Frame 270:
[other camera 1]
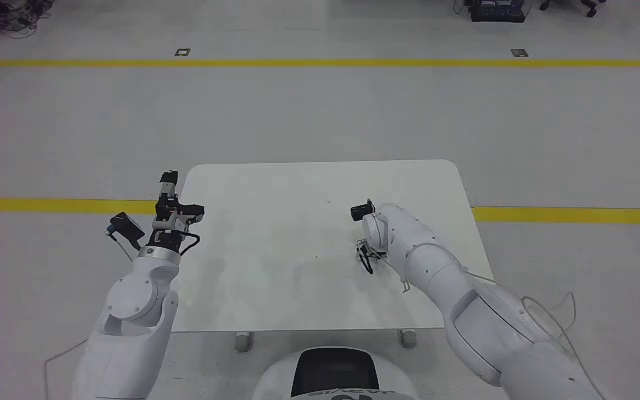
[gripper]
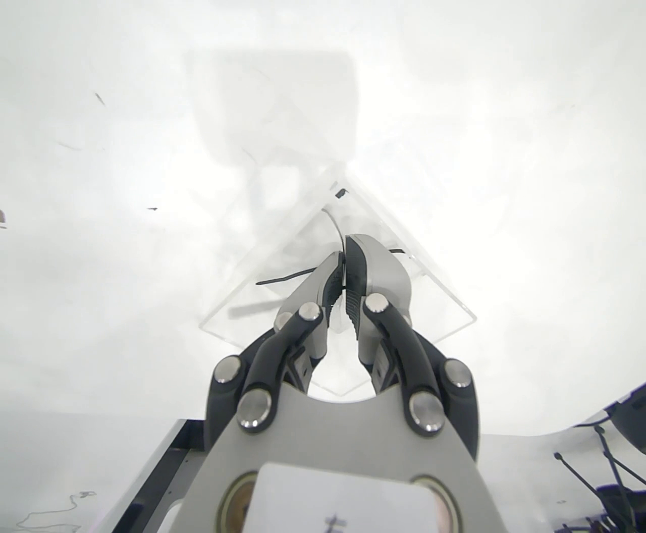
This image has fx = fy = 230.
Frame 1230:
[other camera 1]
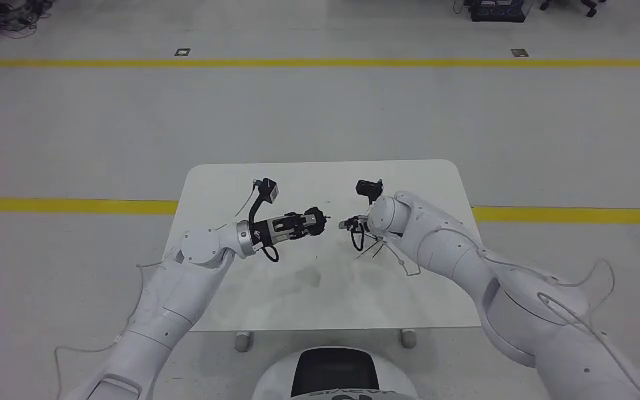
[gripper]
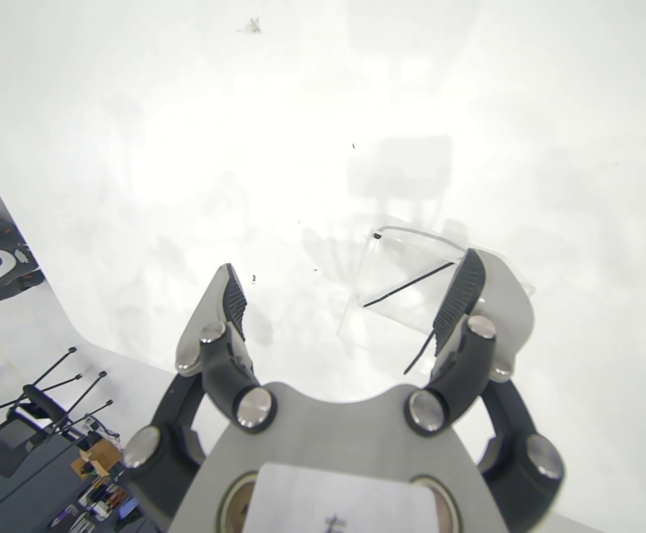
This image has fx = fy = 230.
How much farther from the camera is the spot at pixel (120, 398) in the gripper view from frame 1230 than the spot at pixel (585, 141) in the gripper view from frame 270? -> 2334mm
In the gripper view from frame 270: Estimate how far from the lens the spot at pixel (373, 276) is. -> 99mm
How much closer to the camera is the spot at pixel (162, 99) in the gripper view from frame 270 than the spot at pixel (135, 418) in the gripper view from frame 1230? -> 2455mm
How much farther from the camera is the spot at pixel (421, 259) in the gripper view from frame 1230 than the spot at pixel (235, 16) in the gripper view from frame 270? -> 92mm
